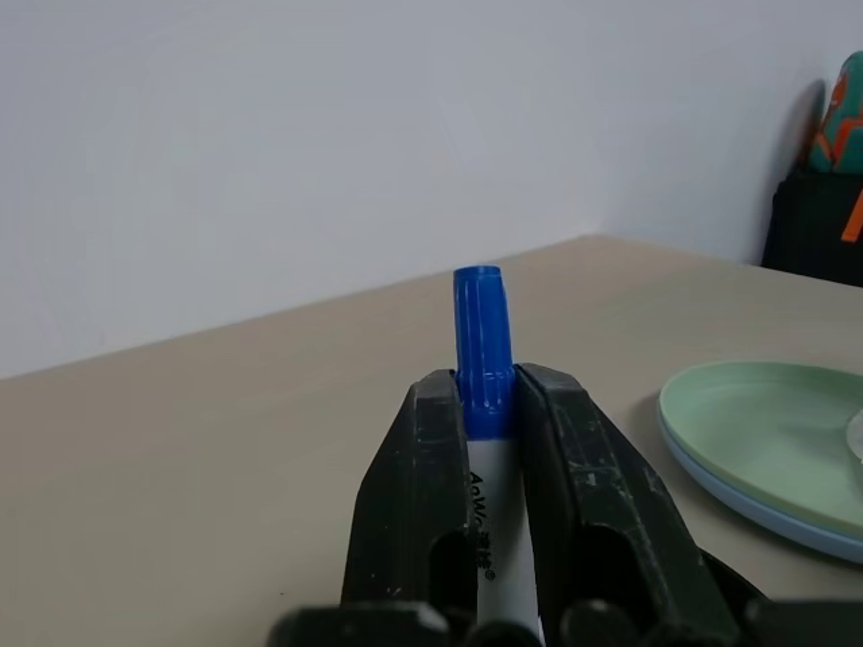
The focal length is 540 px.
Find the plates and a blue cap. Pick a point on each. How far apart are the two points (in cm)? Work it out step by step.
Plates: at (767, 445), depth ≈ 33.7 cm
Blue cap: at (482, 337), depth ≈ 9.7 cm
Difference in the image plane ≈ 21.8 cm
Depth difference = 33.7 - 9.7 = 24.0 cm
Distance = √(difference in the image plane² + depth difference²) = √(21.8² + 24.0²) = 32.4 cm
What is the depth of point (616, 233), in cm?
88.4
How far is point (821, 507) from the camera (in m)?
0.287
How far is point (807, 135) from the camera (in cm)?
108.9
